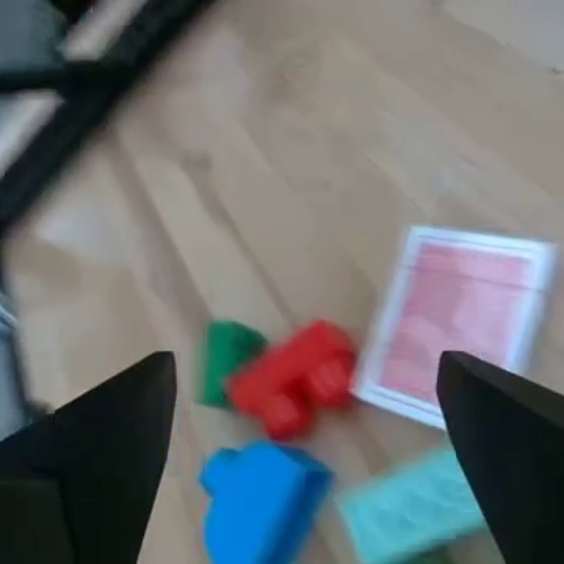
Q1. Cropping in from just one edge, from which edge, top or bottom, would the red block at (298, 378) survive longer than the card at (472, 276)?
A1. Top.

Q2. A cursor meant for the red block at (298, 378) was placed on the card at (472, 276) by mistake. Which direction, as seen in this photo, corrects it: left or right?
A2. Left.

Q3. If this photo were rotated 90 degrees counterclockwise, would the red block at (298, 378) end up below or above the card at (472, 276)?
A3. Below.

